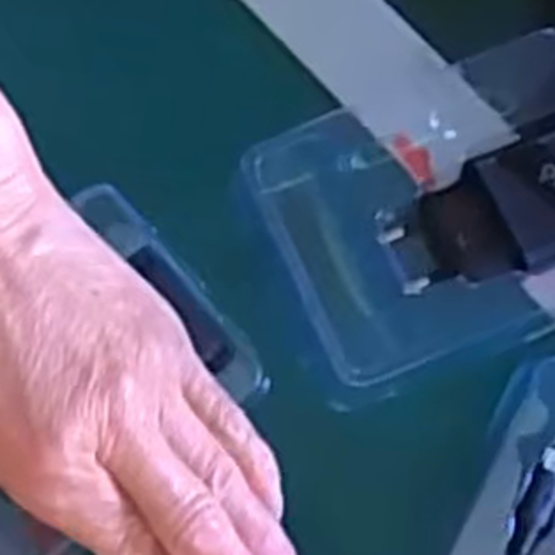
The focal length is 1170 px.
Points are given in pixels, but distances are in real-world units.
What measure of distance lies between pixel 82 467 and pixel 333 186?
0.493 ft

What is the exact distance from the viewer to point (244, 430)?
0.35 metres

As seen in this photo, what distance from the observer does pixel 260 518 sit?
1.154ft

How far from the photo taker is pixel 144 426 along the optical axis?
0.32 meters

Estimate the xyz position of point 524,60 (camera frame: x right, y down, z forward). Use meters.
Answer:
(0.085, -0.075, 0.408)

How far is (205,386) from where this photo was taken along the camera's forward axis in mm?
342

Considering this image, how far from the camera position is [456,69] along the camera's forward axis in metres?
0.41

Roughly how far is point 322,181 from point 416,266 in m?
0.04

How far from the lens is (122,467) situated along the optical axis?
0.32 meters

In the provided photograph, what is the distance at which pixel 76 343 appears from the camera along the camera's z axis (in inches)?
12.29

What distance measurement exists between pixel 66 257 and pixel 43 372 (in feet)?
0.12

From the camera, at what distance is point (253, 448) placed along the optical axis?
0.35m

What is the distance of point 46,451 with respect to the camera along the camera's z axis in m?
0.30

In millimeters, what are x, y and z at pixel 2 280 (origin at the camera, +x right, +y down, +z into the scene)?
(-74, 1, 311)

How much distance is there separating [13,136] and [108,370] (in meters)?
0.07

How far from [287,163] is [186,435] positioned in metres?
0.12

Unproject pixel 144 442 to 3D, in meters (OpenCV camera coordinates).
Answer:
(-0.036, 0.044, 0.316)

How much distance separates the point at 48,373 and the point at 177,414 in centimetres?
4.5
